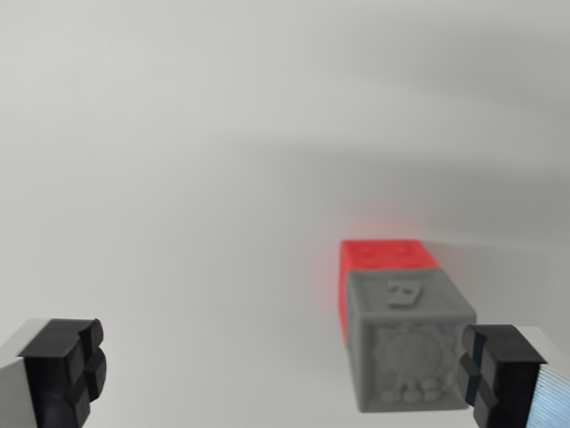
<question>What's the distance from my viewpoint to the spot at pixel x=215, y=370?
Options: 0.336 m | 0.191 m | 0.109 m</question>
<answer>0.336 m</answer>
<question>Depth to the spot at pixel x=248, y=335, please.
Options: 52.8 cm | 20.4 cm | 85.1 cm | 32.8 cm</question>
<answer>32.8 cm</answer>
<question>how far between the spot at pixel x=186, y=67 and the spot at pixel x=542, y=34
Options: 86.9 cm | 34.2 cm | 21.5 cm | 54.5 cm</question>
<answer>21.5 cm</answer>
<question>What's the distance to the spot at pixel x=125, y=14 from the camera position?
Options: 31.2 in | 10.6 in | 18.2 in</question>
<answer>10.6 in</answer>
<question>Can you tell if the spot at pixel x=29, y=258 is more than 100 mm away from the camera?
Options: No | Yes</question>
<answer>Yes</answer>
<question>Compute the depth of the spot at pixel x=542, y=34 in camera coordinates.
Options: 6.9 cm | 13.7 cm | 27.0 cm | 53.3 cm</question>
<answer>27.0 cm</answer>
